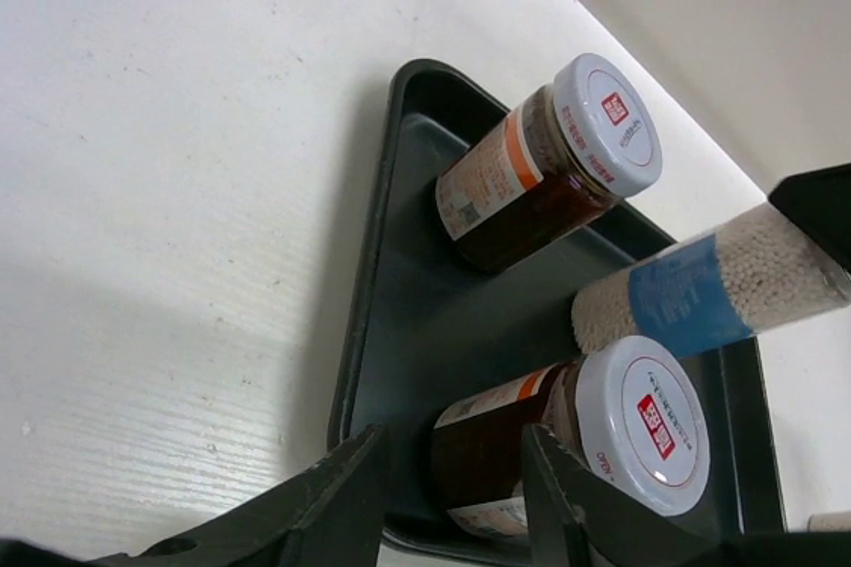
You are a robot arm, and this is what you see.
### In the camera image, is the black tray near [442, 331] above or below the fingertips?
above

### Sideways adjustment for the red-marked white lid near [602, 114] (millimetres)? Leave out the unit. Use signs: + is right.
57

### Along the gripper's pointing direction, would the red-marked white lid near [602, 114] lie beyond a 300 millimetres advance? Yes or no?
no

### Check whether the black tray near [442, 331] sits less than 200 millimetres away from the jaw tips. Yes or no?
yes

